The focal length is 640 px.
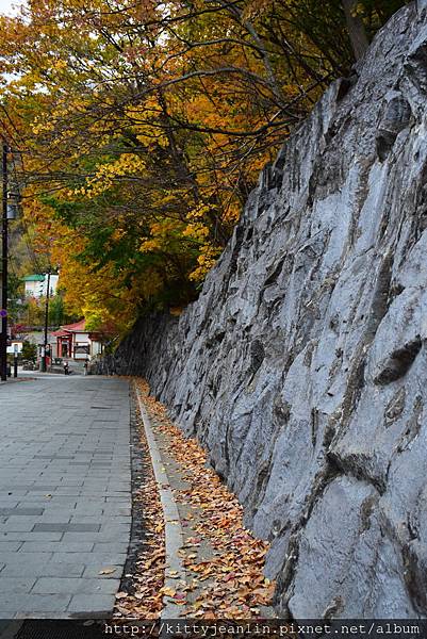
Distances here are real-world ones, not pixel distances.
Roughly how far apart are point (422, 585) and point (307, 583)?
1397 mm

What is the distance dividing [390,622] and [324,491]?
1.26 m

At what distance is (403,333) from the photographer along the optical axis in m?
3.72

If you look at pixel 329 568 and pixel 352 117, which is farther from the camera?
pixel 352 117

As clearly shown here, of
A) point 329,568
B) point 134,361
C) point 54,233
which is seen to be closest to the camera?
point 329,568

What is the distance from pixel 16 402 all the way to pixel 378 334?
1746cm

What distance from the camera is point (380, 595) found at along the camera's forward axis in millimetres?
3172

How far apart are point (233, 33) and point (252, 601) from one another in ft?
34.7

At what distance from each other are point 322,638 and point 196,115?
37.0 feet

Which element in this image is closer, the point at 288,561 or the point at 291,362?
the point at 288,561

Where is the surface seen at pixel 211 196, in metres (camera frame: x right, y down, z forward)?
(-0.05, -3.11, 16.25)

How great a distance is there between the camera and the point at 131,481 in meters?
9.07

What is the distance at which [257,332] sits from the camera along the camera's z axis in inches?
334

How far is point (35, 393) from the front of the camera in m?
23.4

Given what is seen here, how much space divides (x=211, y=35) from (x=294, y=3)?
2.70 metres

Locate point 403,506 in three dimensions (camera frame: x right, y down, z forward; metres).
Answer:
(0.93, 0.91, 3.14)

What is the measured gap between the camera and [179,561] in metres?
5.58

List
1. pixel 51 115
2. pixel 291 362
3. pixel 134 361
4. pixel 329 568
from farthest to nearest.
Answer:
pixel 134 361 → pixel 51 115 → pixel 291 362 → pixel 329 568

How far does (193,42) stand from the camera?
1114 cm

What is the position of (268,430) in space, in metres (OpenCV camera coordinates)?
(0.57, 1.15, 6.62)

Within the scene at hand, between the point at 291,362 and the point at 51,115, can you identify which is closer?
the point at 291,362

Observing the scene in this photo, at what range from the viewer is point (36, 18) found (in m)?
11.1

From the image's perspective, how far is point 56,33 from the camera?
1201 cm
